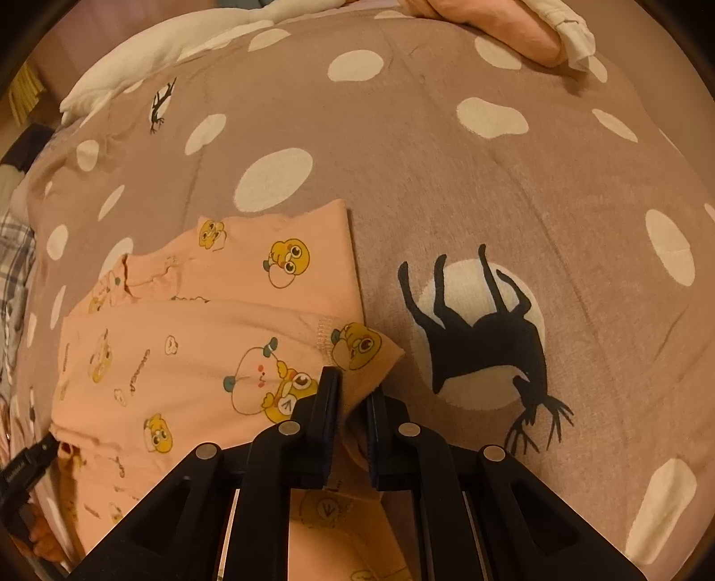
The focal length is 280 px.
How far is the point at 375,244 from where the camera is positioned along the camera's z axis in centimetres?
14.4

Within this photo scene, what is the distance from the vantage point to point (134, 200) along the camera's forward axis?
249 millimetres

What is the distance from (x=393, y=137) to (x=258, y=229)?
12.2cm

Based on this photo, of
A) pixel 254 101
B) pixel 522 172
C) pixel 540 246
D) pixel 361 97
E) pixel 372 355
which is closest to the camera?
pixel 372 355

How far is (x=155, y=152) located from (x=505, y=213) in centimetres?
43.9

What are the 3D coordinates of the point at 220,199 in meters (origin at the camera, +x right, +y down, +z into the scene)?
(-0.112, -0.089, 0.195)

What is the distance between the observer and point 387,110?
0.197 metres

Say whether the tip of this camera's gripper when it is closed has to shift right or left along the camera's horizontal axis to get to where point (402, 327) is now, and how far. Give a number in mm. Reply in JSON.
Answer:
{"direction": "right", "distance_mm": 20}

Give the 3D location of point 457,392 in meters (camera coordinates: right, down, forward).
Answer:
(0.043, 0.036, 0.109)

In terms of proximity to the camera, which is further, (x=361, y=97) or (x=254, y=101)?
(x=254, y=101)

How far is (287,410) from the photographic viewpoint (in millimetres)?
115

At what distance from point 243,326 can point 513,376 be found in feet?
0.434

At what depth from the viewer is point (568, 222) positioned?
0.127 m

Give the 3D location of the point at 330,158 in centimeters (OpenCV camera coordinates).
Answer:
(-2.0, -11.1, 18.4)

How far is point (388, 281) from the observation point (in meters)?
0.134

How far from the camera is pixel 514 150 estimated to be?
0.511 feet

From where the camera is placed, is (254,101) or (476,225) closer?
(476,225)

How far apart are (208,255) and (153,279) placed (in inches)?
2.50

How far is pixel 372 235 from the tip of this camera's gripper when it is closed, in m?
0.078

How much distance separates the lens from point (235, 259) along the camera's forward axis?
0.497 ft

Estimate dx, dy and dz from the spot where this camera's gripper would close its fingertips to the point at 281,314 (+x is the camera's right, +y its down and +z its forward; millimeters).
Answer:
(-38, -33, 2)

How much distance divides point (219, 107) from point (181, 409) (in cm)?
35.6

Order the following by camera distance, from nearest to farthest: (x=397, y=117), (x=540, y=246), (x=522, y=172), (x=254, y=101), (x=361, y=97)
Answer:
(x=540, y=246) < (x=522, y=172) < (x=397, y=117) < (x=361, y=97) < (x=254, y=101)

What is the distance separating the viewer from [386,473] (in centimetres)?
6.3

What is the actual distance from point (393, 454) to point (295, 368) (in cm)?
6.6

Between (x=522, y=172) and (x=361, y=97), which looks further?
(x=361, y=97)

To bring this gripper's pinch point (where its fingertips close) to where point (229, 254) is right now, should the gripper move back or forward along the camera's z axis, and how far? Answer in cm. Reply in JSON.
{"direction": "forward", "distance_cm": 2.5}
